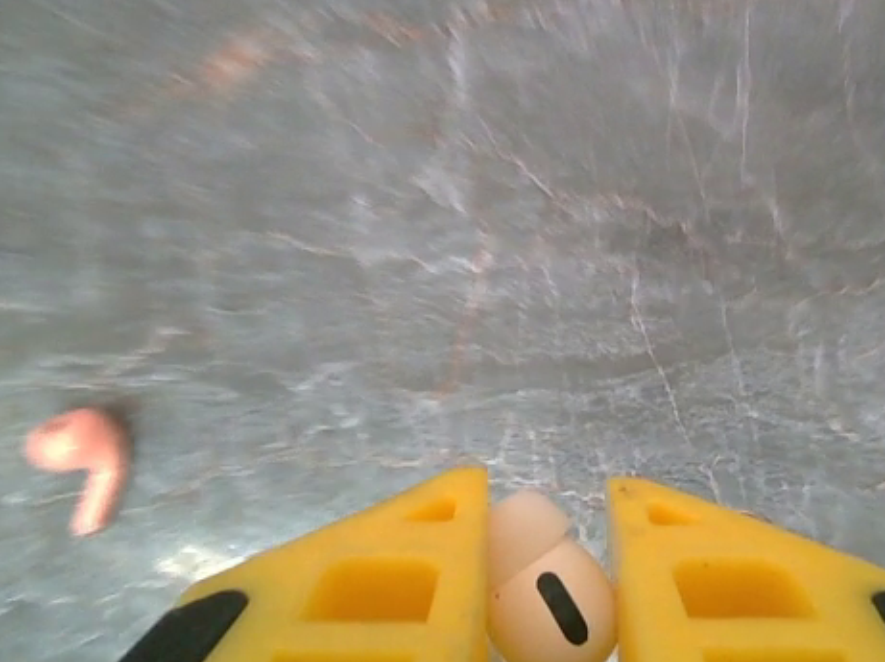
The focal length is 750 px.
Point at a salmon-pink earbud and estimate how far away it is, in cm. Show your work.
Position in the image: (81, 440)
Endpoints: (57, 416), (113, 506)
Size in pixels = √((113 - 57)² + (506 - 416)²) = 106 px
Actual size ≈ 2.7 cm
Distance = focal length · actual size / size in pixels = 750 · 2.7 / 106 = 19.1 cm
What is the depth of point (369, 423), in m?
0.186
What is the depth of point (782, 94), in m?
0.175
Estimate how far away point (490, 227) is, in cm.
18.4
